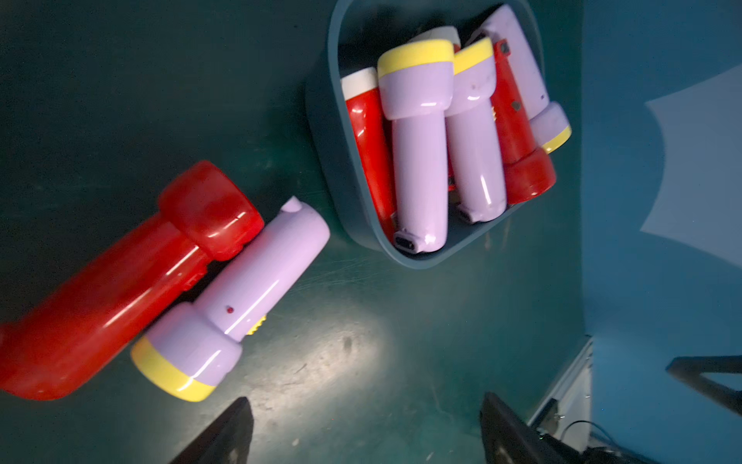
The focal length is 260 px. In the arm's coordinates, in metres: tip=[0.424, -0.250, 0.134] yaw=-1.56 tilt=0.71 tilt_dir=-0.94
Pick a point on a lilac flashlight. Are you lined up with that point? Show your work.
Lilac flashlight: at (186, 352)
Spot straight below the gripper: (276, 305)
Gap right in the picture ≈ -0.054 m
Gap up in the picture ≈ -0.006 m
Picture right, in the arm's axes = (cos(yaw), sin(yaw)) = (cos(-1.56), sin(-1.56)) = (0.011, -1.000)
Picture up, in the arm's axes = (-sin(yaw), cos(yaw)) = (1.000, 0.011)
Move = gap right × picture right + gap up × picture up = -0.054 × (0.011, -1.000) + (-0.006) × (1.000, 0.011) = (-0.007, 0.054) m
Target = tip + move = (0.424, -0.250) + (-0.007, 0.054) = (0.417, -0.196) m
Distance to move = √((-0.007)² + 0.054²) = 0.054 m
Lined up (within 0.02 m)? 0.054 ≥ 0.02, so no
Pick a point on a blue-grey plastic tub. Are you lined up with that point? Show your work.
Blue-grey plastic tub: at (372, 26)
Spot straight below the gripper: (276, 305)
Gap right in the picture ≈ 0.064 m
Gap up in the picture ≈ 0.186 m
Picture right, in the arm's axes = (cos(yaw), sin(yaw)) = (cos(-1.56), sin(-1.56)) = (0.011, -1.000)
Picture up, in the arm's axes = (-sin(yaw), cos(yaw)) = (1.000, 0.011)
Move = gap right × picture right + gap up × picture up = 0.064 × (0.011, -1.000) + 0.186 × (1.000, 0.011) = (0.187, -0.062) m
Target = tip + move = (0.424, -0.250) + (0.187, -0.062) = (0.611, -0.312) m
Distance to move = √(0.187² + (-0.062)²) = 0.197 m
Lined up (within 0.02 m)? 0.197 ≥ 0.02, so no
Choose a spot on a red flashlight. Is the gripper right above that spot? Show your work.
Red flashlight: at (75, 331)
Spot straight below the gripper: (276, 305)
Gap right in the picture ≈ -0.095 m
Gap up in the picture ≈ 0.012 m (measured parallel to the ground, though from here the point appears below the landing spot)
Picture right, in the arm's axes = (cos(yaw), sin(yaw)) = (cos(-1.56), sin(-1.56)) = (0.011, -1.000)
Picture up, in the arm's axes = (-sin(yaw), cos(yaw)) = (1.000, 0.011)
Move = gap right × picture right + gap up × picture up = -0.095 × (0.011, -1.000) + 0.012 × (1.000, 0.011) = (0.011, 0.095) m
Target = tip + move = (0.424, -0.250) + (0.011, 0.095) = (0.435, -0.155) m
Distance to move = √(0.011² + 0.095²) = 0.096 m
Lined up (within 0.02 m)? 0.096 ≥ 0.02, so no
